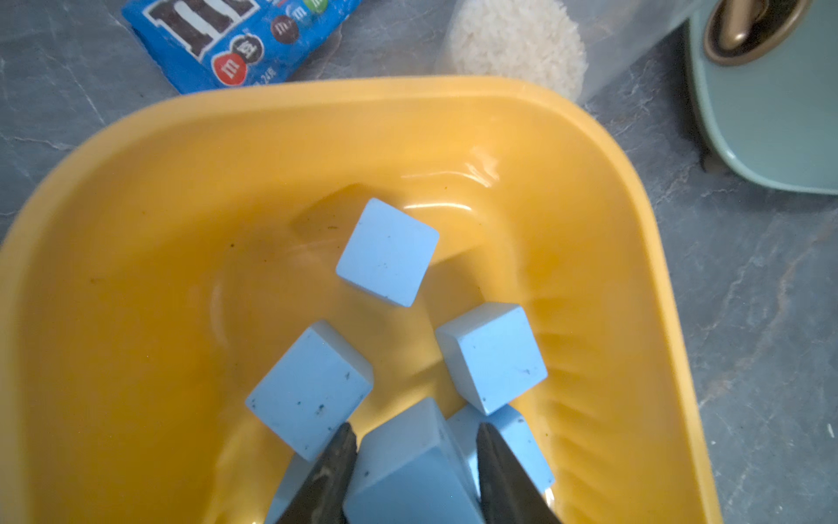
Would the yellow tray at (176, 241) be left of centre in a horizontally flipped copy of this image? no
Answer true or false: the blue block at (487, 341) is to the right of the blue candy packet at (216, 44). true
Dragging the blue candy packet at (216, 44) to the left in the image: toward the centre or away from the centre? away from the centre
If a pan meant to centre the yellow tray at (176, 241) went the right way but far too far, which edge of the view would the yellow tray at (176, 241) drift toward, left or right? right
